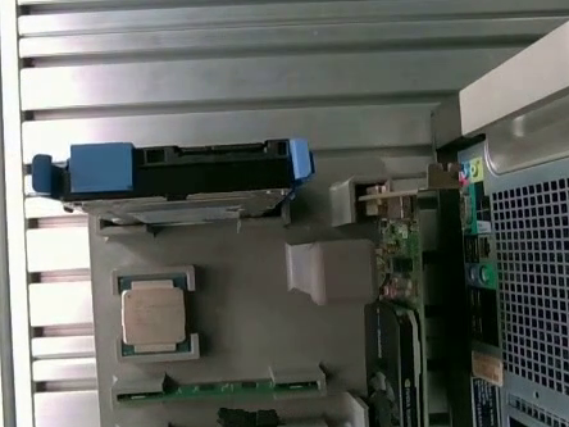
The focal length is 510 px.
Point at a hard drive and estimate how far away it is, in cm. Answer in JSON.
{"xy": [189, 173], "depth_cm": 21.6}
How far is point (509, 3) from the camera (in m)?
0.38
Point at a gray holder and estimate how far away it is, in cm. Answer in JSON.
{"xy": [245, 312], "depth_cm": 36.2}
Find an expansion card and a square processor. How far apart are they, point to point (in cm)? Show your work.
Expansion card: at (395, 368), depth: about 29.5 cm
Square processor: at (155, 314), depth: about 34.8 cm
Gap across the image: about 14.9 cm
Depth gap = 34.8 - 29.5 = 5.3 cm
Total distance = sqrt(gap across the image^2 + depth gap^2) = sqrt(14.9^2 + 5.3^2) = 15.8 cm
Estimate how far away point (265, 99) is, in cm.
37.5
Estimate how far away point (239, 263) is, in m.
0.36
